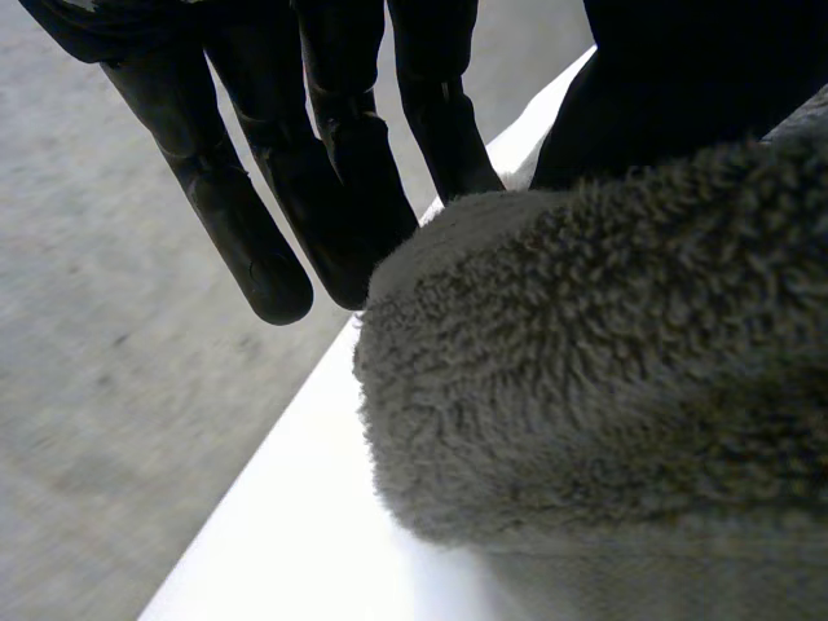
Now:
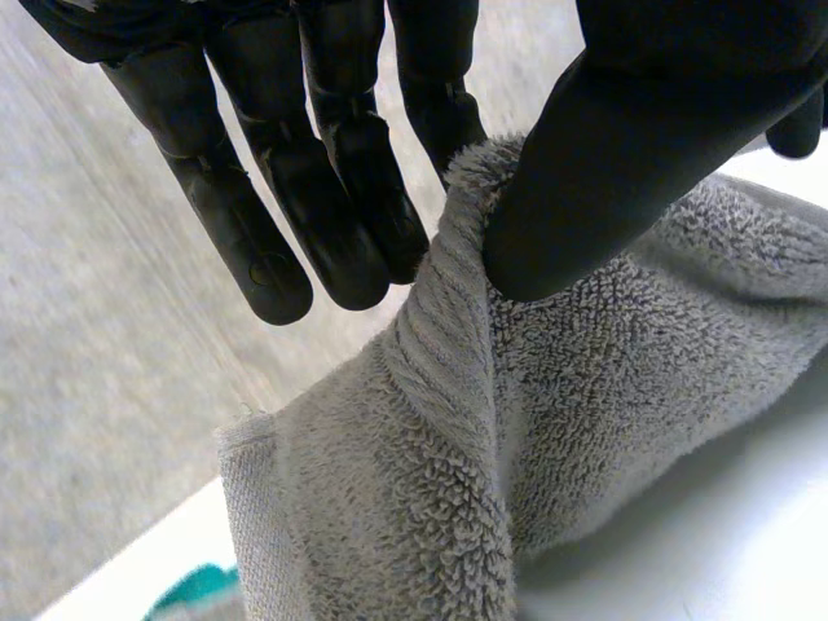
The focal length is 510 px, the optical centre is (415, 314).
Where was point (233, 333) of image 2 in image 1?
[44, 456]
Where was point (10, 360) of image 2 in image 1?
out of view
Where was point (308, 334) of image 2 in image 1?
[171, 416]
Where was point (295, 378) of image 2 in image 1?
[171, 486]
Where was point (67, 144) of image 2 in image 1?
out of view
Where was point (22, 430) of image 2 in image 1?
out of view
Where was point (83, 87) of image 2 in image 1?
out of view
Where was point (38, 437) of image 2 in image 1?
out of view
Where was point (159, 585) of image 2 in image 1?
out of view
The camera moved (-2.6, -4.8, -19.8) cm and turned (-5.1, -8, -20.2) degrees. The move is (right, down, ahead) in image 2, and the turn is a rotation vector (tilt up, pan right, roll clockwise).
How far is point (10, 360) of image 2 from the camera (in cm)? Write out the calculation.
Match in image 1: out of view, so can't triangulate
Depth by eye: about 54.1 cm
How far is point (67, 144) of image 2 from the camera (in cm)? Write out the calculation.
Match in image 1: out of view, so can't triangulate
Depth by eye: about 57.7 cm
